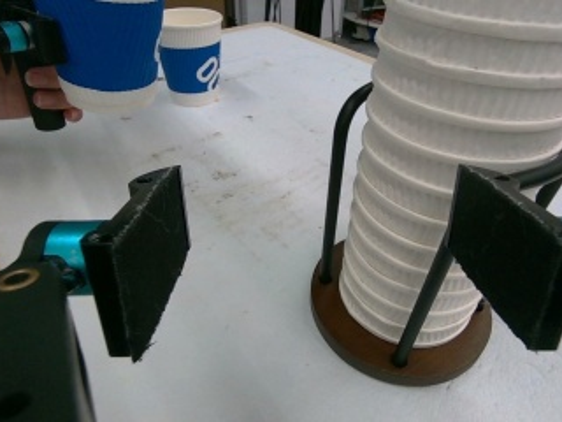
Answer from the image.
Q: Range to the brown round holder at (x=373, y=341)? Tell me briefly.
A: I'd say 8.0 inches.
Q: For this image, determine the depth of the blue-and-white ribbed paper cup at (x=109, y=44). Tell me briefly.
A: Close to 8.4 inches.
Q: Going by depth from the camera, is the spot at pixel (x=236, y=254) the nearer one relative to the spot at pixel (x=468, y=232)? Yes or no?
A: No.
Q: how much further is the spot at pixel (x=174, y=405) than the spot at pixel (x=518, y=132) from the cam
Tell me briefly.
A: Approximately 2.7 inches.
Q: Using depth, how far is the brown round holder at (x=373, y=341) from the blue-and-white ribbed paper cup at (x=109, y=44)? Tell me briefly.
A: 8.6 inches
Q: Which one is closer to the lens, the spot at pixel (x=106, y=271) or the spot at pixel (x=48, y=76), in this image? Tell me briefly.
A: The spot at pixel (x=106, y=271) is nearer the lens.
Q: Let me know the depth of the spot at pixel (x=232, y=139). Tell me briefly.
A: Maybe 15.4 inches.
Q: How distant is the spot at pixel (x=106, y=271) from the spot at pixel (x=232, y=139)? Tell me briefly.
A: Just about 13.0 inches.
